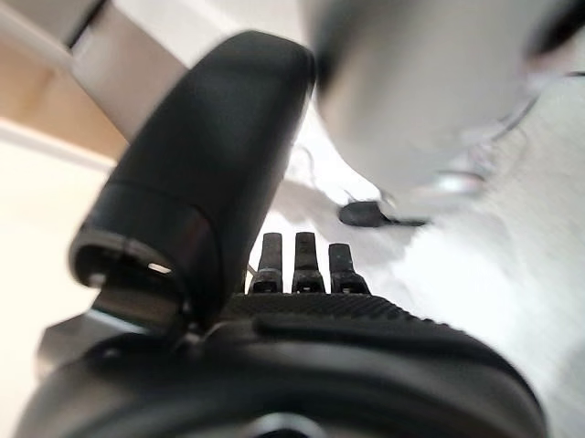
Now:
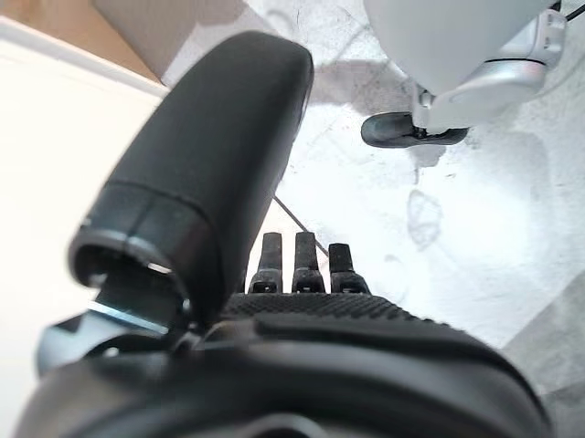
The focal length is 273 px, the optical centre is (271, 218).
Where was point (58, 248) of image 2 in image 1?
[14, 357]
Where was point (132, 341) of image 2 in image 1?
on the gripper
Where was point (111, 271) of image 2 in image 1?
on the gripper
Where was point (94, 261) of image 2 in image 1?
on the gripper
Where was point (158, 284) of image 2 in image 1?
on the gripper
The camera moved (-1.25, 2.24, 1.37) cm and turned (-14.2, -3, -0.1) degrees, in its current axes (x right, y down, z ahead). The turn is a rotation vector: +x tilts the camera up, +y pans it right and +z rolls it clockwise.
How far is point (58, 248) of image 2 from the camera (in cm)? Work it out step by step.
Match in image 1: (14, 357)
Lens distortion: small
Corrected for the turn = (14, 357) rotated by (14.2, 3, 0.1) degrees = (59, 276)
Shift in y = 276 − 248 = 28 px
Pixels from centre = 276 − 218 = 58 px
Depth = (focal length × move down − pixels from centre × move ahead) / shift = (273 × 2.24 − 58 × 1.37) / 28 = (611.52 − 79.46) / 28 = 532.06 / 28 = 19.0 cm
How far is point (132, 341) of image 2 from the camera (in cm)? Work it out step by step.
Match in image 1: it moves with the camera, so can't triangulate
Depth by eye ≈ 5.3 cm
